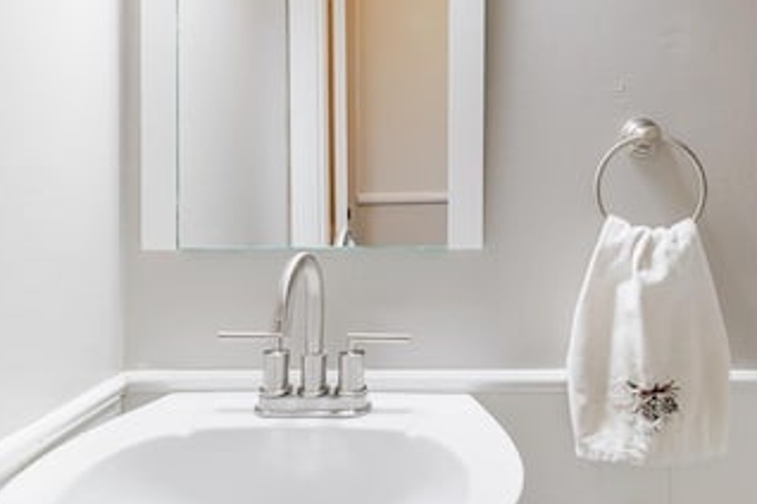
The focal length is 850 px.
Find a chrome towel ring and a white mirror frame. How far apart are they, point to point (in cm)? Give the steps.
Chrome towel ring: at (641, 148), depth ≈ 116.2 cm
White mirror frame: at (167, 15), depth ≈ 116.6 cm
Difference in the image plane ≈ 67.2 cm
Depth difference = 116.6 − 116.2 = 0.4 cm
Straight-line distance = √(difference in the image plane² + depth difference²) = √(67.2² + 0.4²) = 67.2 cm
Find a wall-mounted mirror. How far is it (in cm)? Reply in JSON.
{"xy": [313, 10], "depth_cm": 118.0}
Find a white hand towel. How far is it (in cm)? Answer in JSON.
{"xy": [648, 350], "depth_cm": 106.0}
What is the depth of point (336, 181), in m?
1.17
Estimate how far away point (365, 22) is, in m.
1.17
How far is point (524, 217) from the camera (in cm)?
117.3
